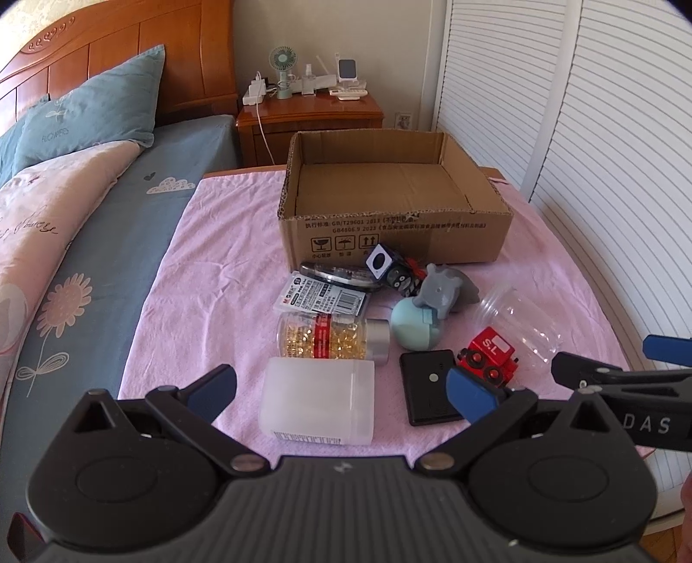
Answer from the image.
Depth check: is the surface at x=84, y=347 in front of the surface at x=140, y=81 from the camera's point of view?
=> Yes.
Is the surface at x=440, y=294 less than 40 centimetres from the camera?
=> Yes.
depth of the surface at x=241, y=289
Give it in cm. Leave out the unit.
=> 34.3
